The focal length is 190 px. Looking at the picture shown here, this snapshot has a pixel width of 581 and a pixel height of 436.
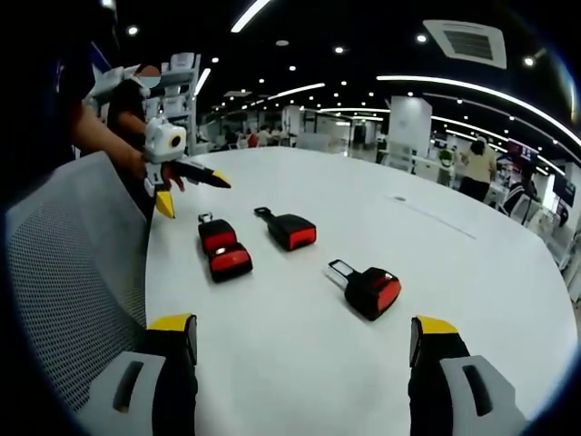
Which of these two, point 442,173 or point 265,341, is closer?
point 265,341

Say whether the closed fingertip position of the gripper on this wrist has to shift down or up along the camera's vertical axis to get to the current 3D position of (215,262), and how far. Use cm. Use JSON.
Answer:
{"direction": "up", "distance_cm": 2.2}

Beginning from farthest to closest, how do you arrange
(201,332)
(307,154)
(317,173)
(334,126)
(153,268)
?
1. (334,126)
2. (307,154)
3. (317,173)
4. (153,268)
5. (201,332)

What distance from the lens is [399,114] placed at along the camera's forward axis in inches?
158.49

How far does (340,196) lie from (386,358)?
1.365 feet

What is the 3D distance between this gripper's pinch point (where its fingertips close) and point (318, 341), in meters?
0.05

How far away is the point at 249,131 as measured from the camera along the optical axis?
556.6cm

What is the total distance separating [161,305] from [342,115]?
659.5 centimetres

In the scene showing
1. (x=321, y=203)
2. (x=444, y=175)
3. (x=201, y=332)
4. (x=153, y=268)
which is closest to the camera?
(x=201, y=332)

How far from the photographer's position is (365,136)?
5270 millimetres

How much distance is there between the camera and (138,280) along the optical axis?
205mm

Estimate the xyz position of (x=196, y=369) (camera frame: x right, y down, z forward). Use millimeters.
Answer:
(-84, 121, 113)

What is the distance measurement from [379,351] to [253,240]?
0.23 m

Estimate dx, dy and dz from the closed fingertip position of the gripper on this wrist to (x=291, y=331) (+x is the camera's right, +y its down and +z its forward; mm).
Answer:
(-8, 36, 35)

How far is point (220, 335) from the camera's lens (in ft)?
0.49

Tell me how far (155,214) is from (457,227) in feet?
2.46

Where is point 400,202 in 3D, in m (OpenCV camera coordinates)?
(0.297, -0.069, 0.491)

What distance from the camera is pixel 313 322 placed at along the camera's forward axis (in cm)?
17.1

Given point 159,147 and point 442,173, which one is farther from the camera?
point 442,173

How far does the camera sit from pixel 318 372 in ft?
0.40

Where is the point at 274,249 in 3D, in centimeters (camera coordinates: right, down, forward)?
(-3.2, 3.3, 27.6)

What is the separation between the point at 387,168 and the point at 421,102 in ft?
15.75

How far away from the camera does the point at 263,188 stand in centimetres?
53.2

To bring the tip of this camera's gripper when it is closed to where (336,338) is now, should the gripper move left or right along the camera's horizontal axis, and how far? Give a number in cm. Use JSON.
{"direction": "right", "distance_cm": 3.3}

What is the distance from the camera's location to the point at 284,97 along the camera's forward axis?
5.51 m

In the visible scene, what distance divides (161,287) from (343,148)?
598.2 cm

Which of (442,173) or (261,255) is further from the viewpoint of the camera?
(442,173)
